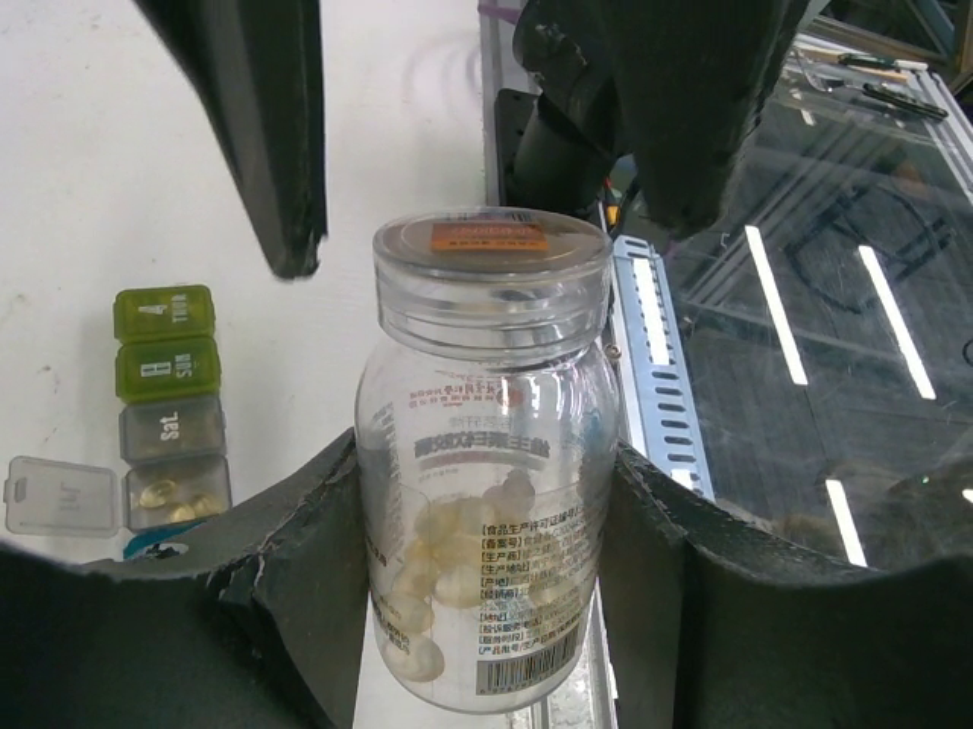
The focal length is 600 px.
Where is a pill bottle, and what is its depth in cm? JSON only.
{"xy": [488, 406], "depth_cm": 9.1}
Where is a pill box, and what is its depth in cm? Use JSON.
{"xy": [174, 312], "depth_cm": 27.1}
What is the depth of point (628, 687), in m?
0.103
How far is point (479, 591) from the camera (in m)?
0.104
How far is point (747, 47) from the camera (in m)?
0.082
